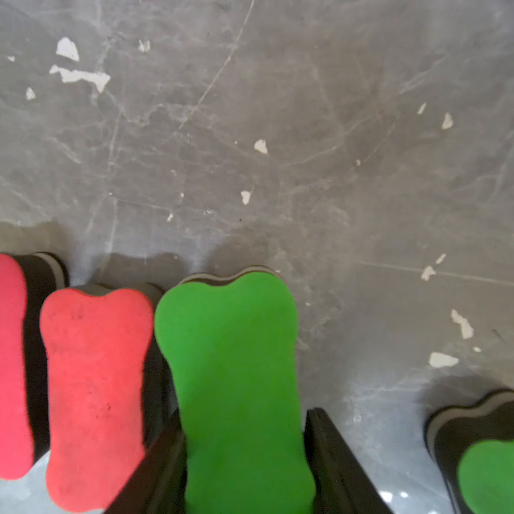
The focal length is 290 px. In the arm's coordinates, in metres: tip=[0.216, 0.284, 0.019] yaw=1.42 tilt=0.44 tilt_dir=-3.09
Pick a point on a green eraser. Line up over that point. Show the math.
Green eraser: pixel (237, 378)
Spot straight below the gripper: (246, 423)
Offset right in the picture ≈ 0.000 m
Offset up in the picture ≈ 0.021 m
Picture right, in the arm's axes = (cos(yaw), sin(yaw)) = (cos(1.42), sin(1.42)) = (0.150, 0.989)
Picture up, in the arm's axes = (-sin(yaw), cos(yaw)) = (-0.989, 0.150)
Move = offset right × picture right + offset up × picture up = 0.000 × (0.150, 0.989) + 0.021 × (-0.989, 0.150) = (-0.021, 0.003) m
New position = tip + move = (0.216, 0.284) + (-0.021, 0.003) = (0.195, 0.287) m
Distance to move = √((-0.021)² + 0.003²) = 0.021 m
Lined up already (within 0.02 m)? 0.021 ≥ 0.02, so no
